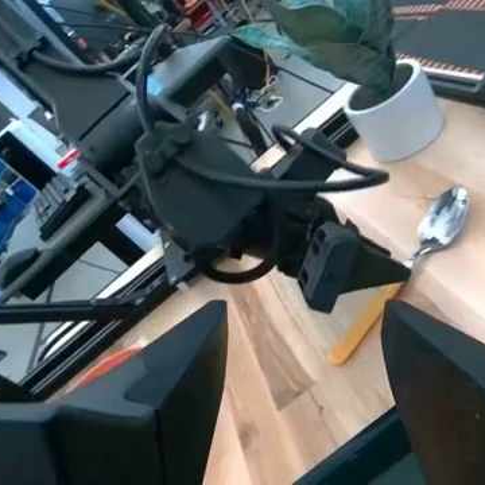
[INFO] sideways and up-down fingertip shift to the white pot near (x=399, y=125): 13.7 centimeters right, then 1.0 centimeters up
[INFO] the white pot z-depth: 48.5 centimeters
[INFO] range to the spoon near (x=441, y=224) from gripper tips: 33.0 centimeters
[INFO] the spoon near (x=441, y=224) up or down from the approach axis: down
